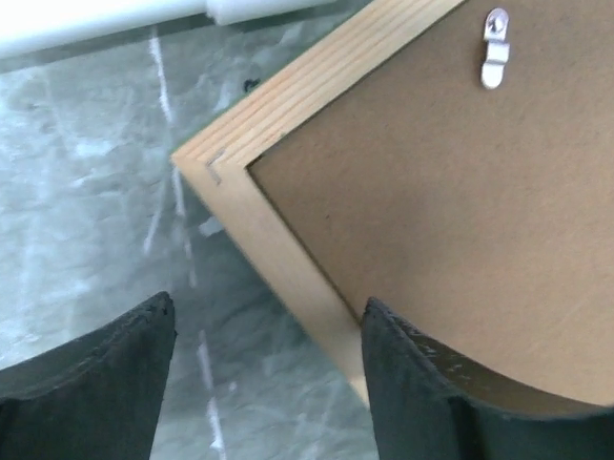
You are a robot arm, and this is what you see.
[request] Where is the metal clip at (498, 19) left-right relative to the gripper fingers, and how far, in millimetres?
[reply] 72 mm to the right, approximately.
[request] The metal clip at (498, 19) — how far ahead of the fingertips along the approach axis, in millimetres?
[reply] Estimated 65 mm.
